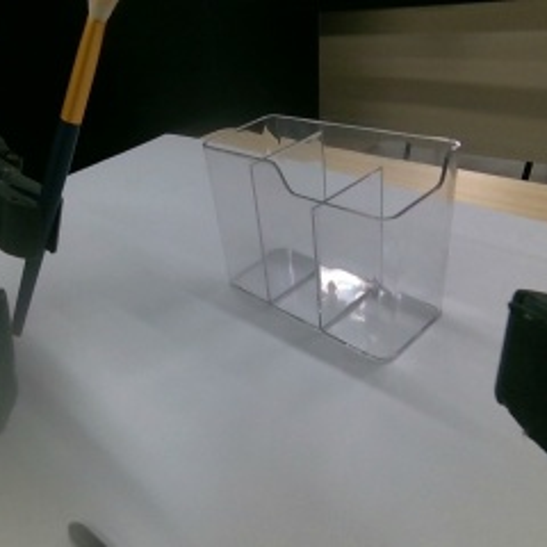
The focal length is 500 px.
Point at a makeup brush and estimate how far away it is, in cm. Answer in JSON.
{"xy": [62, 160], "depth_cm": 17.8}
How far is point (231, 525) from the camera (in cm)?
19.7
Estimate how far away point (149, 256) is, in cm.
39.7
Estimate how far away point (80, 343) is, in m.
0.316
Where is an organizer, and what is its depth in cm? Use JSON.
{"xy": [358, 281], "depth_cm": 23.8}
